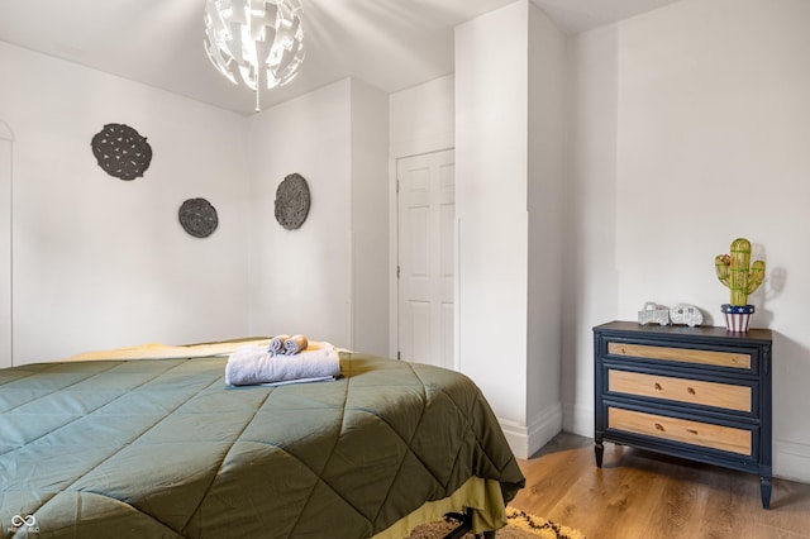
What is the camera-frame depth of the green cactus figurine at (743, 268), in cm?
229.7
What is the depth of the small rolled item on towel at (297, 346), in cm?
163.4
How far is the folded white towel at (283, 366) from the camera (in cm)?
151.0
